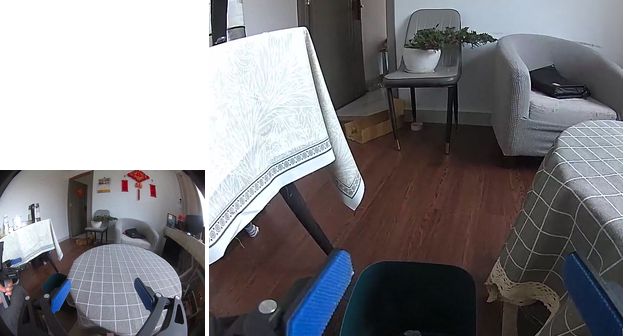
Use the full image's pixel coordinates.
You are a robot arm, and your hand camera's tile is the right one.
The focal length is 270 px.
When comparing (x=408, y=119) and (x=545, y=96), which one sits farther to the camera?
(x=408, y=119)

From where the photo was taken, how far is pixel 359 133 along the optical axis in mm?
1702

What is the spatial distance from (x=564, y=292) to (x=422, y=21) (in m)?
1.698

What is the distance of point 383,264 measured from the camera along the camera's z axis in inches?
19.56

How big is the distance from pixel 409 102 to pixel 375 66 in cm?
131.7

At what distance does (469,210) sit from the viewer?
1.056m

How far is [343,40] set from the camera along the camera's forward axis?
2405mm

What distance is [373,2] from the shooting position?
245.0 cm

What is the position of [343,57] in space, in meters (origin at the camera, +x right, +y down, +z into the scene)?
(-0.756, -1.102, 2.469)

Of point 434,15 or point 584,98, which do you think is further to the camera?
point 434,15

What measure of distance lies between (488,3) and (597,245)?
5.517 ft

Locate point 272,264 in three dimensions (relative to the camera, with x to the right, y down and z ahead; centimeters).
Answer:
(-54.8, 34.8, 85.0)

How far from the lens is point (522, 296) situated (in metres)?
0.347

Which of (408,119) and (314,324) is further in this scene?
(408,119)

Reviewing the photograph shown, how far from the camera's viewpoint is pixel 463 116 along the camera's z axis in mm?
1833

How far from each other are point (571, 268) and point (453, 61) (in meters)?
1.626

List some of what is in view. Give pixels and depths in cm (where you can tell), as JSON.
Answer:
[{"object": "white patterned cloth", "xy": [209, 149]}, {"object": "grey armchair", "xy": [562, 111], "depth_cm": 104.9}, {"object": "potted plant", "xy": [432, 58], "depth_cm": 141.2}, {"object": "kettle", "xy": [214, 2]}, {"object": "dark teal bin", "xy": [410, 319], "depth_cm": 58.6}]

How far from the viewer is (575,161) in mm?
315
